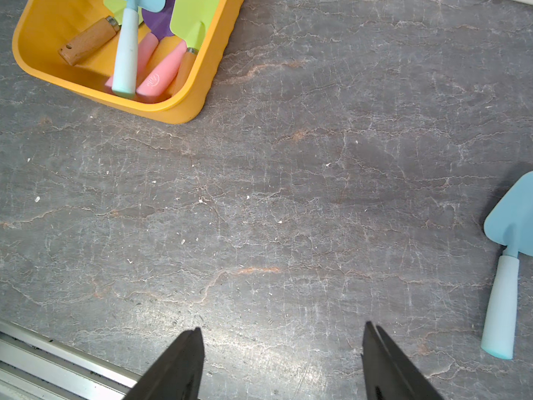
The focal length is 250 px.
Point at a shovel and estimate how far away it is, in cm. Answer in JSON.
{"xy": [520, 219], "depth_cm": 29.3}
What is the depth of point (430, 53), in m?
0.346
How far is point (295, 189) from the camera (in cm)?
33.2
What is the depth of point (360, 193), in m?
0.324
